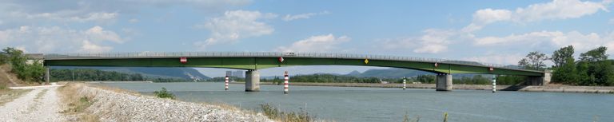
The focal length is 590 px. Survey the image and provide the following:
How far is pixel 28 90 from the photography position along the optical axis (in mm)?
75562

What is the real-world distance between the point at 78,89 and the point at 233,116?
49.0 meters

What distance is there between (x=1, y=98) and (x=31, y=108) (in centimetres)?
1655

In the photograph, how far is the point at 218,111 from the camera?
75.9 ft

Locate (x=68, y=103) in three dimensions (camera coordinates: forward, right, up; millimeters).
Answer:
(46312, -18699, -3320)

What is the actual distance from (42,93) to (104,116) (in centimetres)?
3785

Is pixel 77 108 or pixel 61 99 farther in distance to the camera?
pixel 61 99

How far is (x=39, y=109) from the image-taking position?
38031mm

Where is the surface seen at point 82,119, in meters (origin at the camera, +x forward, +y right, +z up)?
(30.45, -11.55, -3.01)

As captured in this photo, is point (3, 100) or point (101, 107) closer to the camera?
point (101, 107)

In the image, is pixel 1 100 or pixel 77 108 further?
pixel 1 100

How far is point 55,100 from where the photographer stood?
50.8m

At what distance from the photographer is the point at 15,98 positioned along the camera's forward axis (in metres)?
52.2

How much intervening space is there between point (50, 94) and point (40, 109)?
2720 centimetres

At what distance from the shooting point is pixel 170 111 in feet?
84.8

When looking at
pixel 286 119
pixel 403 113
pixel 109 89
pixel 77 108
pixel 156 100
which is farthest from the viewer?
pixel 109 89

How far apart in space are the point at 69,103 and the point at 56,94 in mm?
19253

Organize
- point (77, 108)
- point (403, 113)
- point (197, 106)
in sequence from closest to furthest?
point (197, 106) < point (77, 108) < point (403, 113)

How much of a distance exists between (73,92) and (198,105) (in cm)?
4090

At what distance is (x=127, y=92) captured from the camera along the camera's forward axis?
5172 centimetres

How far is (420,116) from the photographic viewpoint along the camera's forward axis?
43.5m

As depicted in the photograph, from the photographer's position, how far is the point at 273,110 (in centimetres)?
2820

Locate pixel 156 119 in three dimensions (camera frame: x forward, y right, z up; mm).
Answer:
(25328, -6458, -2501)
